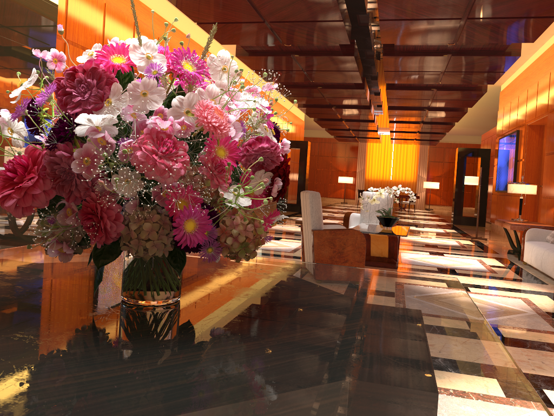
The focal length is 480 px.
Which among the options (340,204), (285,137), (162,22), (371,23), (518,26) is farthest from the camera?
(340,204)

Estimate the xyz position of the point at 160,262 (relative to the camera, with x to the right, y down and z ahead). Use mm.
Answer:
(-269, 171, 1107)

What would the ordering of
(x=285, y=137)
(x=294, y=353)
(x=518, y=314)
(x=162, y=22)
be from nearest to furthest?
(x=294, y=353) < (x=518, y=314) < (x=162, y=22) < (x=285, y=137)

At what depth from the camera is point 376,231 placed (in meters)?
6.07

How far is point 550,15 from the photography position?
19.3 ft

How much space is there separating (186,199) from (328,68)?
8703 millimetres

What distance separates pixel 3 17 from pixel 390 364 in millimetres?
5666

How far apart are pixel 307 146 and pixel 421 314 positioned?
615 inches

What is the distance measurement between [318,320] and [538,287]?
550 cm

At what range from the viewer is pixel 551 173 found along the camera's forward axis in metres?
8.66

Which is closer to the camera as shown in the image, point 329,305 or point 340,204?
point 329,305

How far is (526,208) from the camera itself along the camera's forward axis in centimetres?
1062

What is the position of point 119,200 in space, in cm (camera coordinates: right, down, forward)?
(-35, 2, 105)

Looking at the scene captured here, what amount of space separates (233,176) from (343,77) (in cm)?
907

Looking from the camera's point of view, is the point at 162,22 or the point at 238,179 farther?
the point at 162,22

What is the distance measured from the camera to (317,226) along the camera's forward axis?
4.99m

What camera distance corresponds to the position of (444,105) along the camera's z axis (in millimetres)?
12535

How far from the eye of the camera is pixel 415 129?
17.9m

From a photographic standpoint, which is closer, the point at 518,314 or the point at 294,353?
the point at 294,353

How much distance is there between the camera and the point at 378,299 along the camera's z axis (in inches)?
52.0

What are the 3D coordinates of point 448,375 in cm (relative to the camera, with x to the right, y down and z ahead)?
(29, 31, 81)

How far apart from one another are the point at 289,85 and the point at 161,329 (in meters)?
10.9

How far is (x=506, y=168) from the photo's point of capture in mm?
12002
